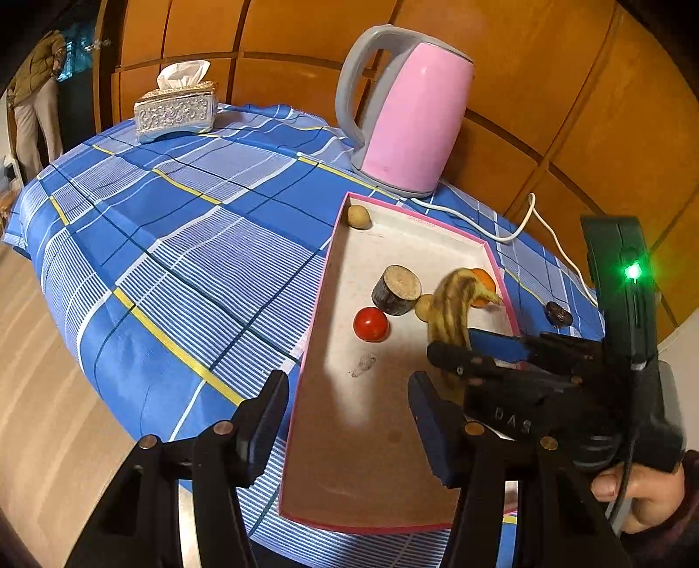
(1) If the lens is focused on the red tomato at (370, 324), should I tell the photographer to turn the focus farther or nearer to sharpen the pink kettle?
Solution: farther
(2) In pixel coordinates where y counts downward from the top row, which of the pink kettle or the red tomato at (370, 324) has the smaller y value?
Solution: the pink kettle
